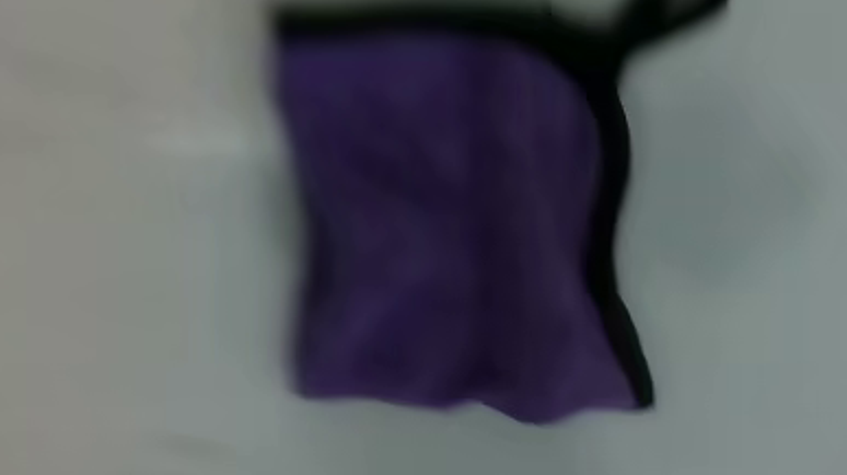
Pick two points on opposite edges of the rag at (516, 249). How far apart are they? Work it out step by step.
Physical size ~ 12.5 cm
Edges: (500, 6), (528, 421)
Size in pixels = sqrt((528 - 500)**2 + (421 - 6)**2) = 416 px
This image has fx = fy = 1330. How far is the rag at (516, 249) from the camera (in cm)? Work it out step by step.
Depth = focal length * physical size / size in pixels = 1330 * 12.5 / 416 = 40.0 cm
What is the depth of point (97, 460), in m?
0.40
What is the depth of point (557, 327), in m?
0.40
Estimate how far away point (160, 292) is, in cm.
39.1
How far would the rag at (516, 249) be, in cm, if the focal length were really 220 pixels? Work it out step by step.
Depth = focal length * physical size / size in pixels = 220 * 12.5 / 416 = 6.6 cm
